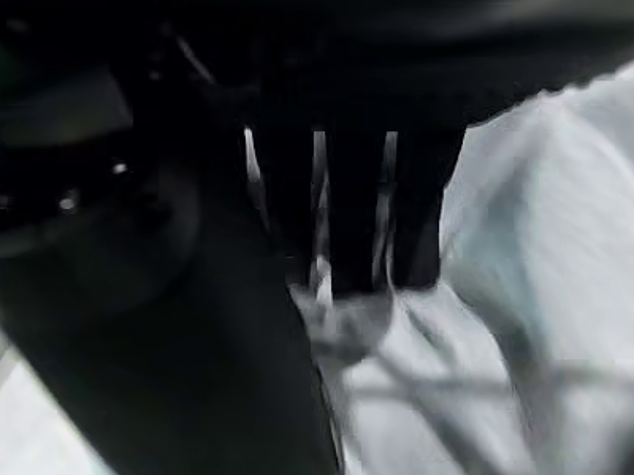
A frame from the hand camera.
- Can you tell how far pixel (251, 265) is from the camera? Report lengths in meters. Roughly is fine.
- 0.08 meters
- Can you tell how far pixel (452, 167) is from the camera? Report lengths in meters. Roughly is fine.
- 0.10 meters
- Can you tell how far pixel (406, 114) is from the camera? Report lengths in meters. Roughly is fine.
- 0.08 meters
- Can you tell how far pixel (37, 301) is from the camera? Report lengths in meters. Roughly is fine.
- 0.07 meters
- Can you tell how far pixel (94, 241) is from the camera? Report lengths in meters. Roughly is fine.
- 0.07 meters
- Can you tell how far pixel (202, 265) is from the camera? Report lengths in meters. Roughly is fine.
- 0.07 meters
